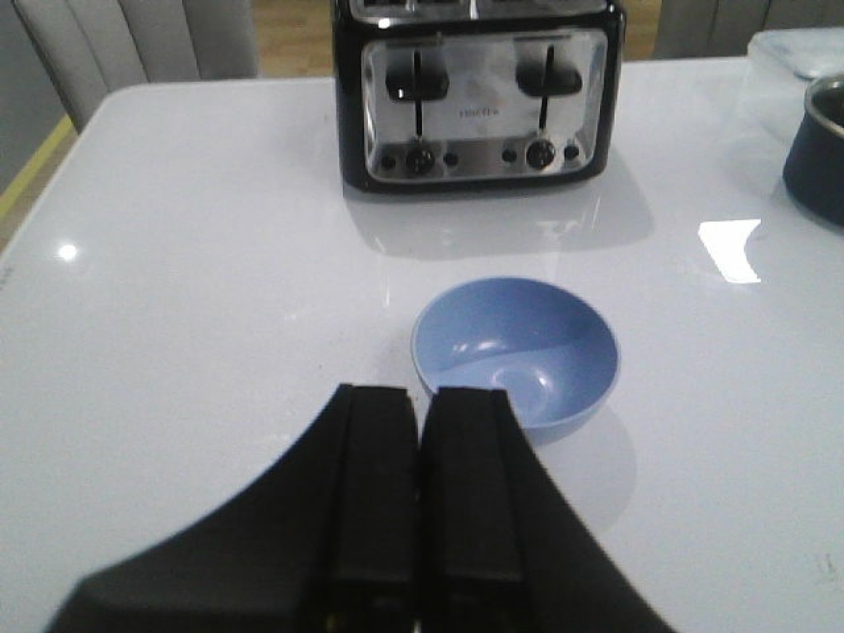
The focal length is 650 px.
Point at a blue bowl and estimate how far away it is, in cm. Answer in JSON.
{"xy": [522, 336], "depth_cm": 47.9}
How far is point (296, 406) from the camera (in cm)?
45.6
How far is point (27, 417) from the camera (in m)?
0.454
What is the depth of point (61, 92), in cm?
133.8
